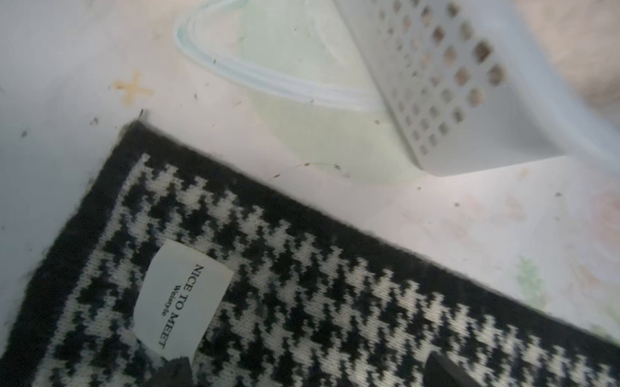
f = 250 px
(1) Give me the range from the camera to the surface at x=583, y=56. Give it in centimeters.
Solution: ~12.9 centimeters.
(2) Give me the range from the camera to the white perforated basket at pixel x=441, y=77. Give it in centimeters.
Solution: ~11.5 centimeters.
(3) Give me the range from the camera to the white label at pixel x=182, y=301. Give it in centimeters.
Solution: ~13.4 centimeters.
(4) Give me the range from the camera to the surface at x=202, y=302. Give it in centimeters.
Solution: ~13.6 centimeters.
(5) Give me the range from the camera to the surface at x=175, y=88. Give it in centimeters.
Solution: ~17.1 centimeters.
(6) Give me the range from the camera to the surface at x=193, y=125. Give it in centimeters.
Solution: ~16.6 centimeters.
